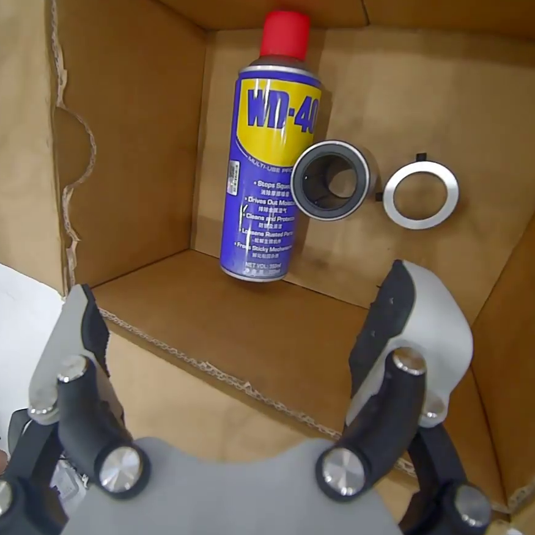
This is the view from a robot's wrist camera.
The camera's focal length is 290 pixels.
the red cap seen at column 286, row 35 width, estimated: 0.03 m
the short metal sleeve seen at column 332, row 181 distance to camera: 0.24 m
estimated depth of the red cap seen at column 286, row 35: 0.19 m
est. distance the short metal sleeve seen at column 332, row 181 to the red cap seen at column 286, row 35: 0.11 m
